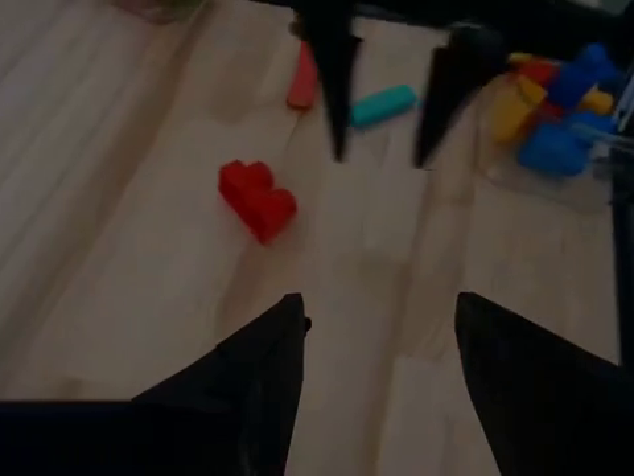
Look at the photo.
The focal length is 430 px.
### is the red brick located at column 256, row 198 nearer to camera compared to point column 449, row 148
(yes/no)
Yes.

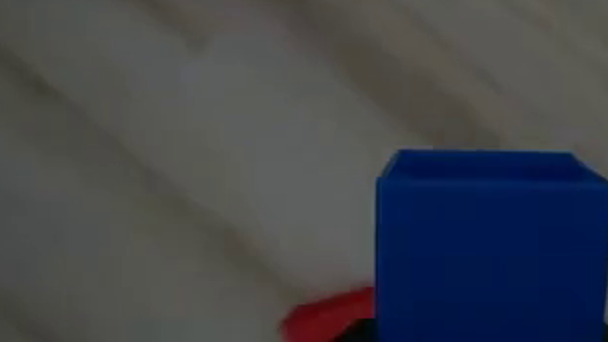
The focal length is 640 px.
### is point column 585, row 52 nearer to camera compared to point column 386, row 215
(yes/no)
No.

